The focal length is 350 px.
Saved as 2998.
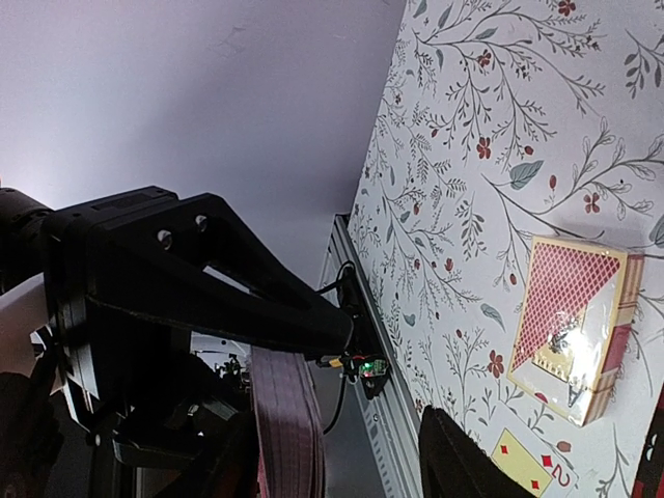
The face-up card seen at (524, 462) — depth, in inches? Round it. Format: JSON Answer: {"estimate_in": 7}
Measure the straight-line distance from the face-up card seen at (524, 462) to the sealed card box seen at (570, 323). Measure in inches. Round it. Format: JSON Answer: {"estimate_in": 4}
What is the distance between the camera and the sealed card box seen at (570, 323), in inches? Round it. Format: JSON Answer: {"estimate_in": 6}
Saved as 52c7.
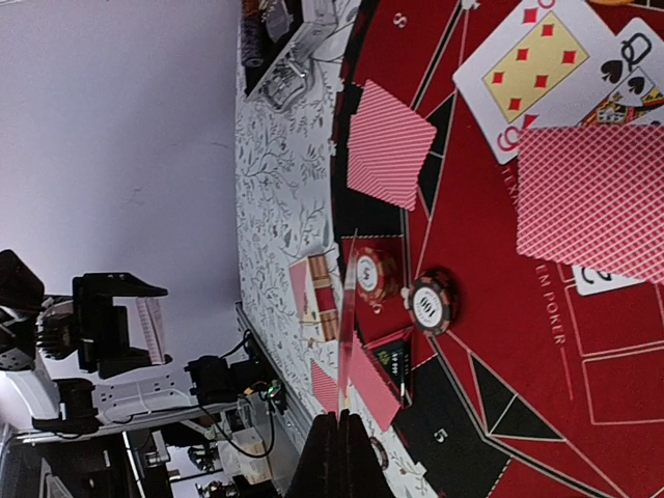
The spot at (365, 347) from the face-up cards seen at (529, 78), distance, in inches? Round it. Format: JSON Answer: {"estimate_in": 10}
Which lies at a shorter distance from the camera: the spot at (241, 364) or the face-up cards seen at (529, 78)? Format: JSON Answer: {"estimate": "face-up cards seen at (529, 78)"}
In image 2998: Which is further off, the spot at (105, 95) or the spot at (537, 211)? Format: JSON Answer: {"estimate": "spot at (105, 95)"}
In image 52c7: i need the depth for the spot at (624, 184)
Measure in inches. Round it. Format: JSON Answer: {"estimate_in": 4}
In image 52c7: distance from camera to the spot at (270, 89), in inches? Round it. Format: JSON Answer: {"estimate_in": 15}
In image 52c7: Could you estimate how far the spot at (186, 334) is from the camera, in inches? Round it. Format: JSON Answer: {"estimate_in": 32}
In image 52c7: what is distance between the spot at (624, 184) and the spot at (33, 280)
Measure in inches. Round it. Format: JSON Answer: {"estimate_in": 19}
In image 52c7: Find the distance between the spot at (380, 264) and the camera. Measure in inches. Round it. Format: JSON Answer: {"estimate_in": 10}
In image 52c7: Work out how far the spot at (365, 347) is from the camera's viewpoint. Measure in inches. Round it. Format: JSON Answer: {"estimate_in": 12}
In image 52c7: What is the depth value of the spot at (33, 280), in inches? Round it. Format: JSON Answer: {"estimate_in": 11}
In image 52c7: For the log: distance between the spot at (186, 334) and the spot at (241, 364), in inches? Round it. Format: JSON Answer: {"estimate_in": 10}
